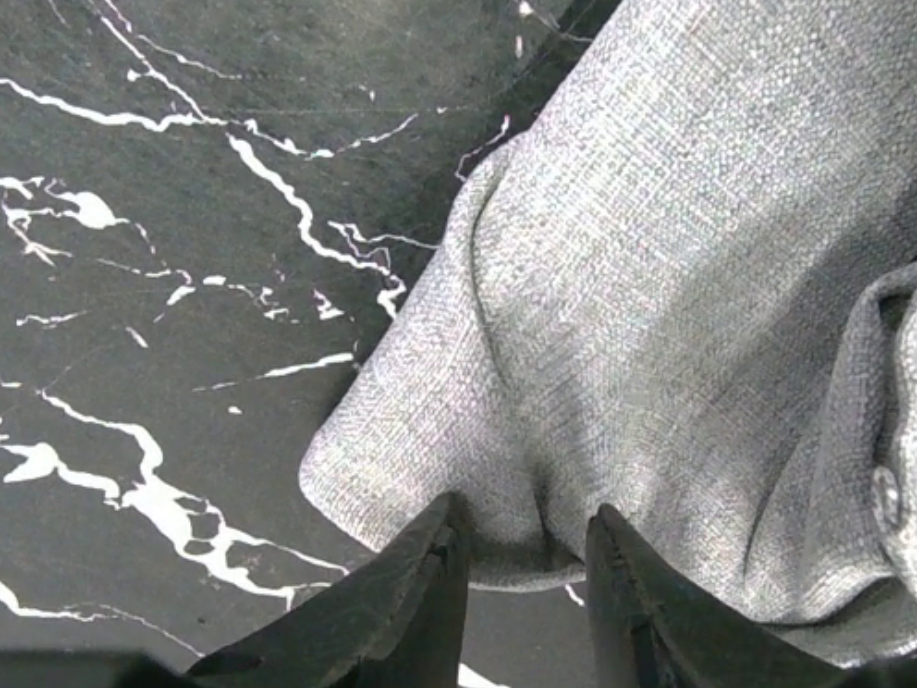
Q1. Could you tell me how far to the left or right the cloth at 649,357 is from the fingers in mm?
A1. Right by 23 millimeters

Q2. How far forward of the tool tip is the cloth at 649,357, along the tool axis in mm?
A2. About 18 millimeters

